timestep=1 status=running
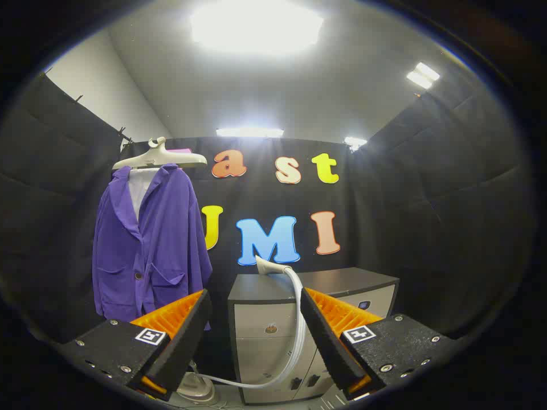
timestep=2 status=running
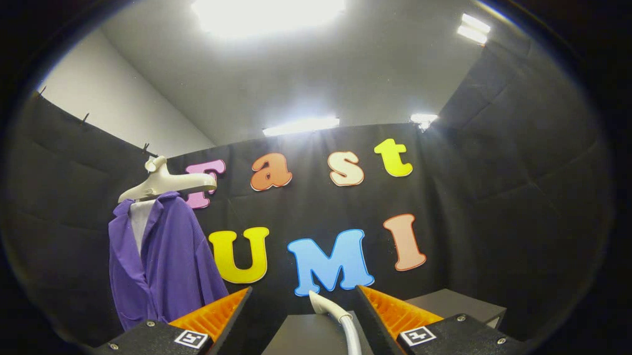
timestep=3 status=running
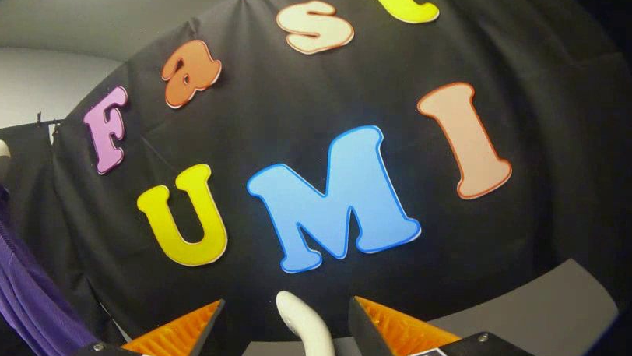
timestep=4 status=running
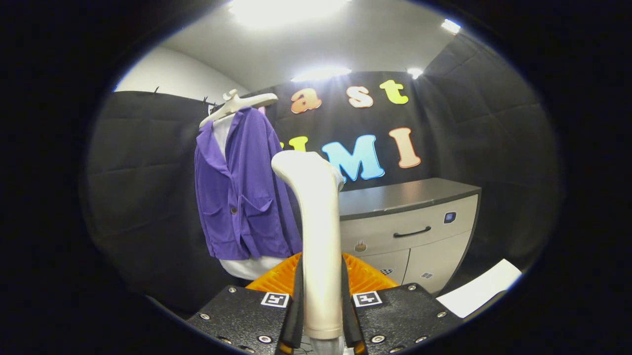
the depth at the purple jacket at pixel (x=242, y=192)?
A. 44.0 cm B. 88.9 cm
A
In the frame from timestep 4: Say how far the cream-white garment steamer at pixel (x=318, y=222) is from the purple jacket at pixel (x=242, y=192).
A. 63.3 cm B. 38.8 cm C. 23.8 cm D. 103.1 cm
B
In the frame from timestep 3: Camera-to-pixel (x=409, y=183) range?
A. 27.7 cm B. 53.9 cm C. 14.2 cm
B
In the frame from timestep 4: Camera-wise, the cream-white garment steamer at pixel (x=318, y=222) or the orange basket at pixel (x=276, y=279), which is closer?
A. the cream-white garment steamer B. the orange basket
B
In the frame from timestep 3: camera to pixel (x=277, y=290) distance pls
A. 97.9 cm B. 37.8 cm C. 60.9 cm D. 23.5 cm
C
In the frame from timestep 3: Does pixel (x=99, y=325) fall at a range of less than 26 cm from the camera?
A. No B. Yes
A
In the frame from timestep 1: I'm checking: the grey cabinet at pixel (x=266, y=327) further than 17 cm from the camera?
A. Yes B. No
A
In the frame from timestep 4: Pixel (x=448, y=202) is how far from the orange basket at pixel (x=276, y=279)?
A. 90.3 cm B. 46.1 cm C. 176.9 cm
B
